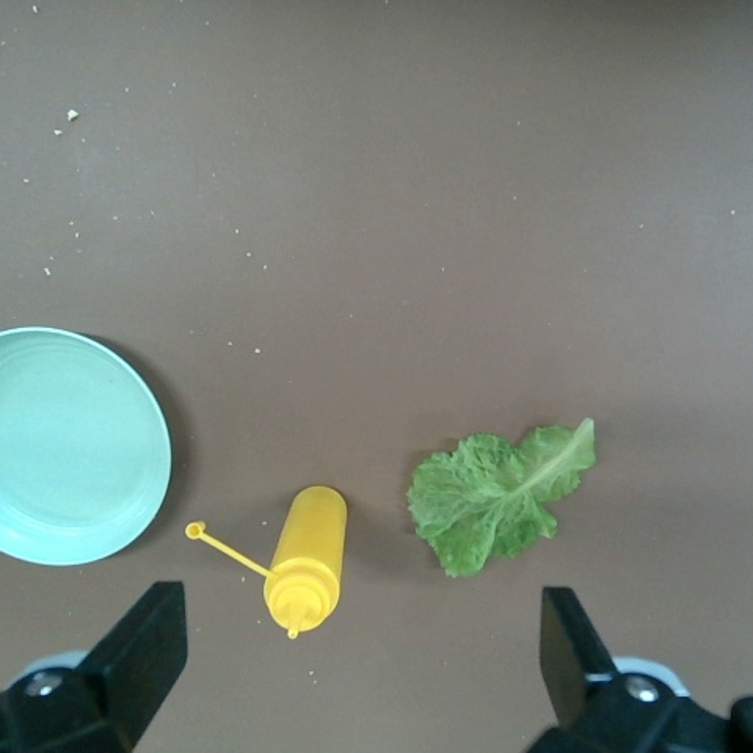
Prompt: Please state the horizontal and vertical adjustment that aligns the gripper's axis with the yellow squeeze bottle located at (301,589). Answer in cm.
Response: Left 5.2 cm, then down 9.1 cm

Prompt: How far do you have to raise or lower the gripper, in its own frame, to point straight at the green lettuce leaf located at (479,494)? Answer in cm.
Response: Down 7.4 cm

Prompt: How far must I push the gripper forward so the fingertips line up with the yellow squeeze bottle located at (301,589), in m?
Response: 0.195 m

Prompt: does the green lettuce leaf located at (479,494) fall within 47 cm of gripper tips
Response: Yes

